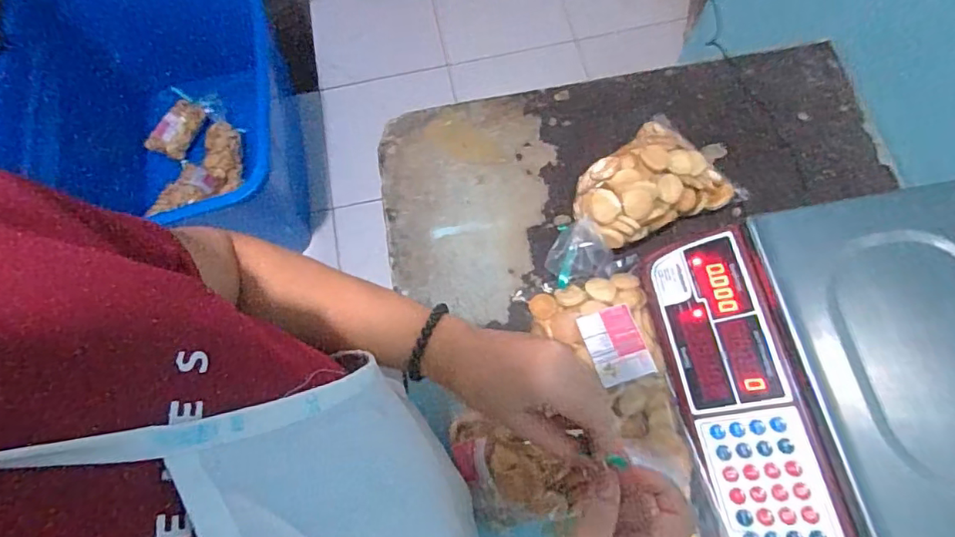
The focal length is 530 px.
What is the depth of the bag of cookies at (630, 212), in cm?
57.7
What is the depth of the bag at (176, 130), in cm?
150.0
